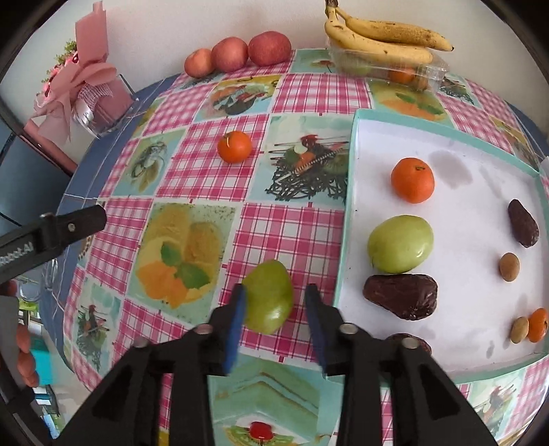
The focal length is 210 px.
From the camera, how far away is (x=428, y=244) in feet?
0.368

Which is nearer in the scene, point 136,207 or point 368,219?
point 368,219

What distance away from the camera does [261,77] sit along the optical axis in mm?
272

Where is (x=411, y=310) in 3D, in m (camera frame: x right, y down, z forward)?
(0.089, 0.048, 0.108)

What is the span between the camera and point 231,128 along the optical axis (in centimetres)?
23.5

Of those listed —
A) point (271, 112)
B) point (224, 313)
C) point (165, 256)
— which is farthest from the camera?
point (271, 112)

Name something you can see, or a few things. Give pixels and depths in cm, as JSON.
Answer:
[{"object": "green fruit", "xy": [269, 302], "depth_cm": 11.5}, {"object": "mandarin", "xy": [411, 180], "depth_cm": 13.2}, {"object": "white tray", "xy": [350, 205], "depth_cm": 14.5}]

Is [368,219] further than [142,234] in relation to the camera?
No

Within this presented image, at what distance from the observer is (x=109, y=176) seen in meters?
0.284

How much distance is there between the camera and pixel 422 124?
151mm

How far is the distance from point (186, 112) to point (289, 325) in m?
0.330

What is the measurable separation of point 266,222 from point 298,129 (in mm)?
114

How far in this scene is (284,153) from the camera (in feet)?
0.672

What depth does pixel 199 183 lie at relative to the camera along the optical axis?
216mm

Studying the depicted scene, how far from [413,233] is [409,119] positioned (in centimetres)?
12.9

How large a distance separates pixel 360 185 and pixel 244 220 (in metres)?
0.108

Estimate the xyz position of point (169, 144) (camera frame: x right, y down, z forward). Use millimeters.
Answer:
(-151, -132, 259)

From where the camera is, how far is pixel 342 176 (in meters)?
0.181
